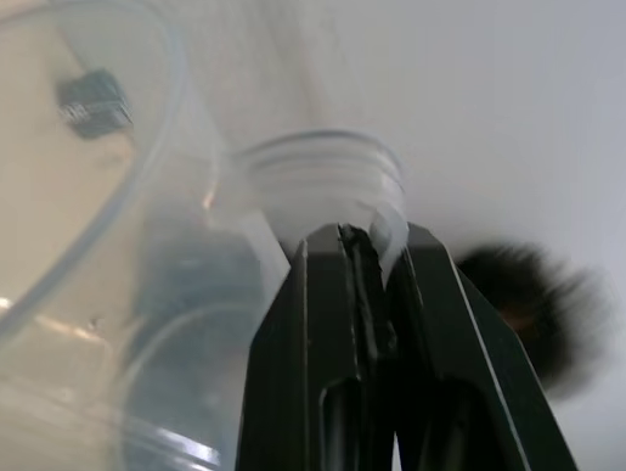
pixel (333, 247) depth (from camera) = 7.5 cm
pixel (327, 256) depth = 7.3 cm
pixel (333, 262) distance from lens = 7.2 cm
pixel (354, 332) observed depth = 6.2 cm
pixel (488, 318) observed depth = 6.7 cm
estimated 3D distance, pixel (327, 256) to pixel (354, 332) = 1.5 cm
